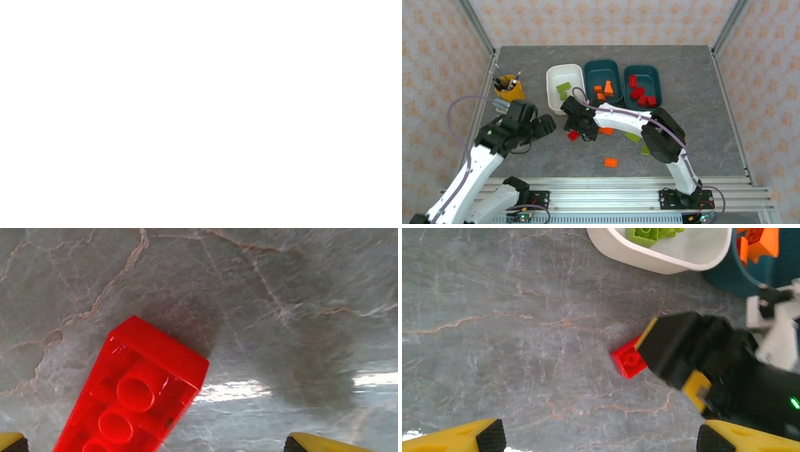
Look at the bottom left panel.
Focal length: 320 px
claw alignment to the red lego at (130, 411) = 0.8 centimetres to the left / 0.3 centimetres up.
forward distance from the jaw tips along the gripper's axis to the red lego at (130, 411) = 1.2 centimetres.
